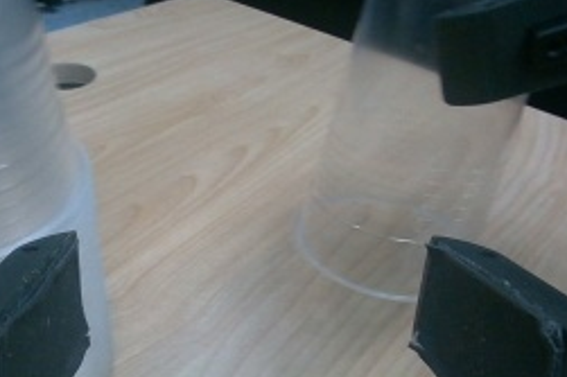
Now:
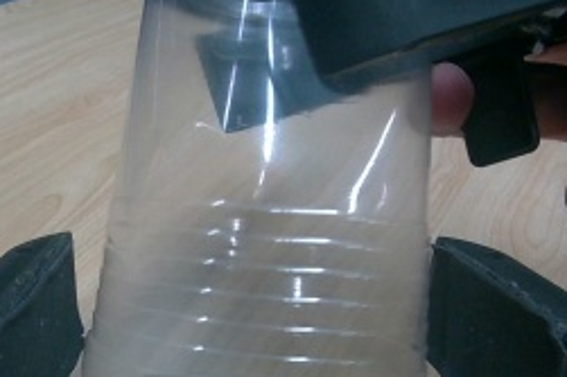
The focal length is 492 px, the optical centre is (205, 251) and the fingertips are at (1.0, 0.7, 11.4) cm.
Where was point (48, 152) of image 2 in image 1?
[181, 140]
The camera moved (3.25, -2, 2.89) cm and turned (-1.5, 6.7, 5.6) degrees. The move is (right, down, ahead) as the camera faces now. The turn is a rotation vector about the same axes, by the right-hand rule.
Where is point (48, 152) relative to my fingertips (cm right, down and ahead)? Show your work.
In image 1: (181, 140)
Lens distortion: small
Corrected for the turn = (181, 140) rotated by (1.5, -6.7, -5.6) degrees = (111, 131)
Parallax in x = 111 - 48 = 63 px
Pixels from centre = 111 - 205 = -94 px
Depth = (focal length · move right - pixels from centre · move ahead) / parallax = (492 · 3.25 - (-94) · 2.89) / 63 = (1599 - (-271.66)) / 63 = 1870.66 / 63 = 29.7 cm
Right of the camera = (x - centre x) · depth / focal length = (48 - 205) · 29.7 / 492 = -9.5 cm
Down from the camera = (y - centre y) · depth / focal length = (152 - 251) · 29.7 / 492 = -6.0 cm
From the fingertips = (right, down, depth) - fingertips = (-9.5, -6.0, 29.7) - (1.0, 0.7, 11.4) = (-10.5, -6.7, 18.3) cm
Between the fingers? no
